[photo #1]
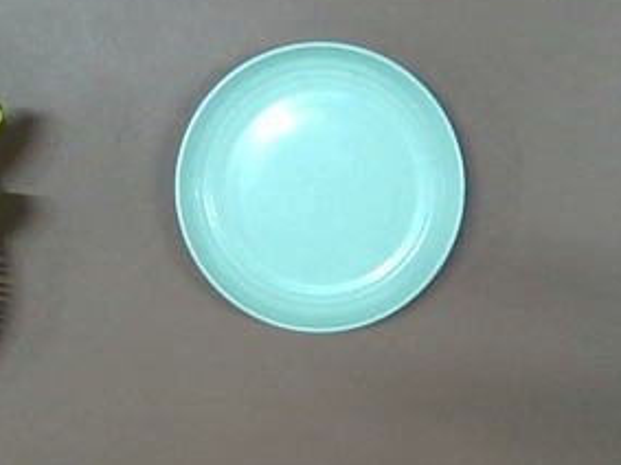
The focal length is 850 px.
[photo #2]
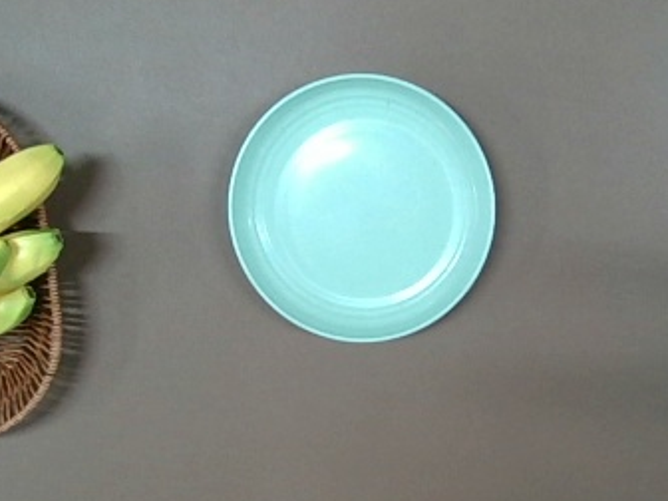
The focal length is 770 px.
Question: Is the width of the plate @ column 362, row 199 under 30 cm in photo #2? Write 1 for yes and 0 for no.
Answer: 1

